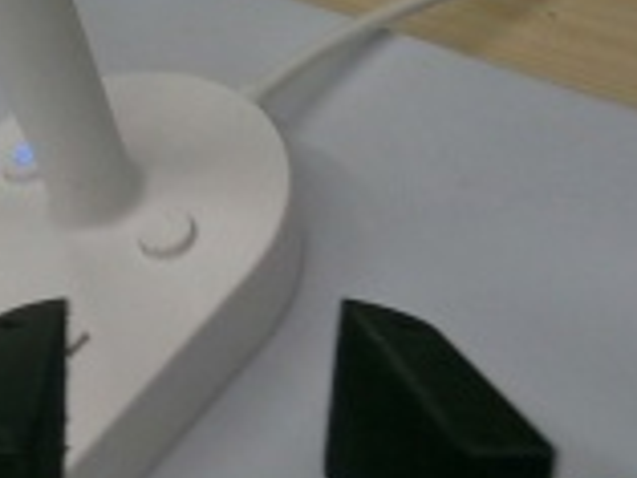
**Need the camera-distance difference: the spot at pixel column 156, row 459 minus the spot at pixel column 452, row 350. In mm, please.**
113 mm

**How much is the distance from the spot at pixel column 452, row 350 to the spot at pixel column 570, row 241 in mm?**
158 mm

**what depth is the spot at pixel column 464, row 317 at
In mm, please.**
231 mm

**Is the spot at pixel column 383, row 427 at a shallower depth than the spot at pixel column 290, row 111? True or false?**
true

**farther from camera: the spot at pixel column 176, row 346 or the spot at pixel column 570, row 241?**
the spot at pixel column 570, row 241

